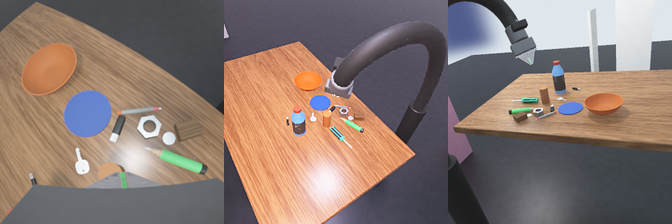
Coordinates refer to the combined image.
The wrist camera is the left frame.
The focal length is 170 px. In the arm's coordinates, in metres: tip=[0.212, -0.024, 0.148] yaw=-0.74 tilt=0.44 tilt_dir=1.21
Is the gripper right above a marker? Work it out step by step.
Marker: pixel (179, 160)
Spot straight below the gripper: (131, 172)
Gap right in the image ~ 0.086 m
Gap up in the image ~ 0.016 m
Image right, in the arm's axes = (cos(yaw), sin(yaw)) = (cos(-0.74), sin(-0.74)) = (0.738, -0.674)
Image up, in the arm's axes = (-sin(yaw), cos(yaw)) = (0.674, 0.738)
Move = gap right * image right + gap up * image up = 0.086 * (0.738, -0.674) + 0.016 * (0.674, 0.738) = (0.074, -0.046) m
Goal = tip + move = (0.212, -0.024) + (0.074, -0.046) = (0.286, -0.070) m
Distance to move = sqrt(0.074**2 + (-0.046)**2) = 0.087 m
Lined up (within 0.02 m)? 0.087 >= 0.02, so no
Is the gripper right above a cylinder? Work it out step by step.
Cylinder: pixel (109, 169)
Spot straight below the gripper: (131, 172)
Gap right in the image ~ -0.029 m
Gap up in the image ~ 0.006 m
Image right, in the arm's axes = (cos(yaw), sin(yaw)) = (cos(-0.74), sin(-0.74)) = (0.738, -0.674)
Image up, in the arm's axes = (-sin(yaw), cos(yaw)) = (0.674, 0.738)
Move = gap right * image right + gap up * image up = -0.029 * (0.738, -0.674) + 0.006 * (0.674, 0.738) = (-0.017, 0.024) m
Goal = tip + move = (0.212, -0.024) + (-0.017, 0.024) = (0.195, 0.000) m
Distance to move = sqrt((-0.017)**2 + 0.024**2) = 0.029 m
Lined up (within 0.02 m)? 0.029 >= 0.02, so no
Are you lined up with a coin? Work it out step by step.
Coin: pixel (168, 138)
Spot straight below the gripper: (131, 172)
Gap right in the image ~ 0.073 m
Gap up in the image ~ 0.060 m
Image right, in the arm's axes = (cos(yaw), sin(yaw)) = (cos(-0.74), sin(-0.74)) = (0.738, -0.674)
Image up, in the arm's axes = (-sin(yaw), cos(yaw)) = (0.674, 0.738)
Move = gap right * image right + gap up * image up = 0.073 * (0.738, -0.674) + 0.060 * (0.674, 0.738) = (0.094, -0.005) m
Goal = tip + move = (0.212, -0.024) + (0.094, -0.005) = (0.306, -0.029) m
Distance to move = sqrt(0.094**2 + (-0.005)**2) = 0.094 m
Lined up (within 0.02 m)? 0.094 >= 0.02, so no
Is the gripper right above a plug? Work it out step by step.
Plug: pixel (117, 128)
Spot straight below the gripper: (131, 172)
Gap right in the image ~ -0.022 m
Gap up in the image ~ 0.082 m
Image right, in the arm's axes = (cos(yaw), sin(yaw)) = (cos(-0.74), sin(-0.74)) = (0.738, -0.674)
Image up, in the arm's axes = (-sin(yaw), cos(yaw)) = (0.674, 0.738)
Move = gap right * image right + gap up * image up = -0.022 * (0.738, -0.674) + 0.082 * (0.674, 0.738) = (0.039, 0.075) m
Goal = tip + move = (0.212, -0.024) + (0.039, 0.075) = (0.251, 0.051) m
Distance to move = sqrt(0.039**2 + 0.075**2) = 0.085 m
Lined up (within 0.02 m)? 0.085 >= 0.02, so no
